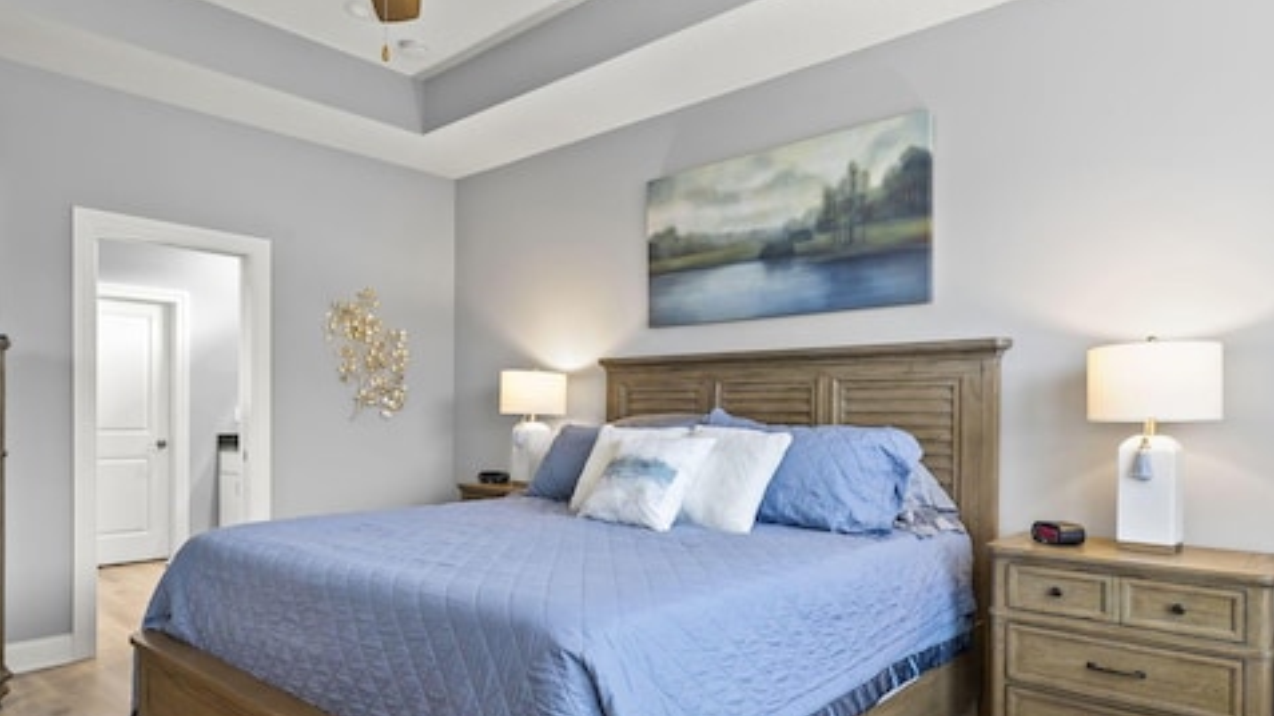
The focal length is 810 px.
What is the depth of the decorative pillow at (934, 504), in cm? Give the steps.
Edges: (921, 463), (921, 536)
Actual size ≈ 26.7 cm
Size in pixels = 536 − 463 = 73 px
Depth = focal length × actual size ÷ size in pixels = 810 × 26.7 ÷ 73 = 296.3 cm
